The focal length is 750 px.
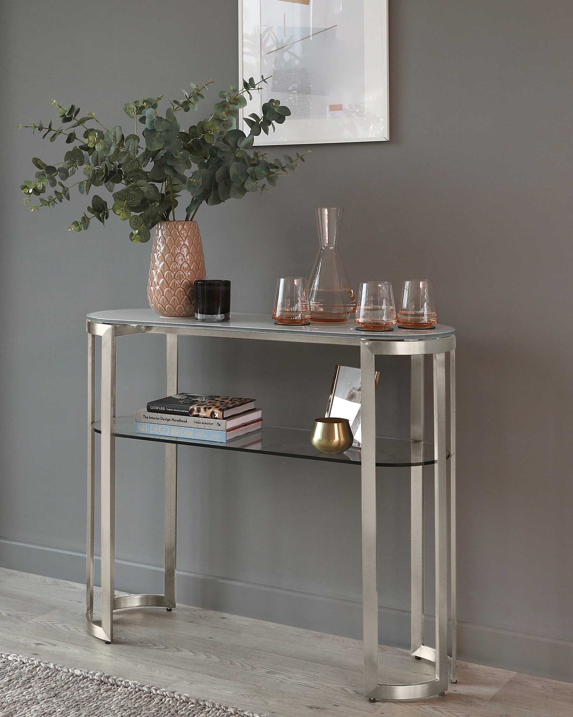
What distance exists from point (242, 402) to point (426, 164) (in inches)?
33.0

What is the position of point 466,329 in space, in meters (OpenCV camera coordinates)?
(0.49, -0.08, 2.07)

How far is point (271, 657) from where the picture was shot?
2.12 metres

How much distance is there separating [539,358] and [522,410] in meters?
0.15

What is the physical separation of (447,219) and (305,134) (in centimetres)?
49

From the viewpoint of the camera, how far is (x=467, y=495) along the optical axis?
2102 mm

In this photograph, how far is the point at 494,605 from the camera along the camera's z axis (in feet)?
6.82

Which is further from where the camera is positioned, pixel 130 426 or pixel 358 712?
pixel 130 426

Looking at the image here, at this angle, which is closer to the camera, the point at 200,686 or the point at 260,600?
the point at 200,686

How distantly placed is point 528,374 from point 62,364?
5.16 ft

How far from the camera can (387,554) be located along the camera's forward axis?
221 centimetres

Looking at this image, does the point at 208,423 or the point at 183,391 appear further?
the point at 183,391

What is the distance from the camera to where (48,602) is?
2.48 metres

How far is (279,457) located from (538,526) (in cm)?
78

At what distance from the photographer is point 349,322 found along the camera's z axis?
198 cm

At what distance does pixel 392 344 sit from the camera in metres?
1.77

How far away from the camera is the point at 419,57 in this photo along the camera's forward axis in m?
2.04

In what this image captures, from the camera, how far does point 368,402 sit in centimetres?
182

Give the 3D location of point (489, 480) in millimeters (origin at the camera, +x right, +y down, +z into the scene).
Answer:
(559, 335, 2072)

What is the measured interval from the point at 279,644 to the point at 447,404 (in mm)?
855

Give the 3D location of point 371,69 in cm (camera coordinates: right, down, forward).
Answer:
(23, -80, 208)
